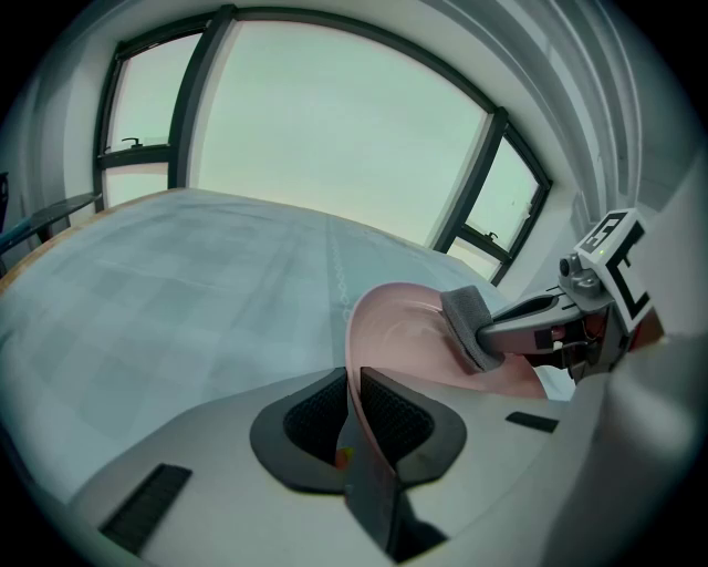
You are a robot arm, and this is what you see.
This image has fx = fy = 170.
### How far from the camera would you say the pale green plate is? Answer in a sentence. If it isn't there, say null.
null

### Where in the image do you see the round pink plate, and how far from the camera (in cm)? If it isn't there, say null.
(404, 327), 17.6 cm

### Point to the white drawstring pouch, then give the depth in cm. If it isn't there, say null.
null

